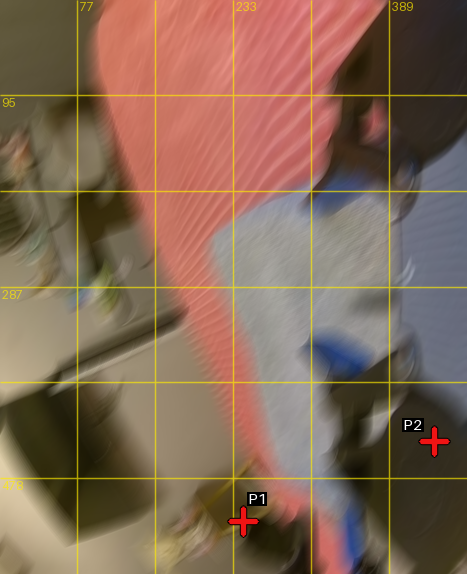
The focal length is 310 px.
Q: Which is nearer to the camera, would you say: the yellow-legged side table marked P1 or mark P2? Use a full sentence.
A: Of the yellow-legged side table marked P1 and mark P2, nearest the camera position is mark P2.
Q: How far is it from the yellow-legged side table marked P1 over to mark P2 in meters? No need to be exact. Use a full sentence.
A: The 3D distance between the yellow-legged side table marked P1 and mark P2 comes to 2.0 m.
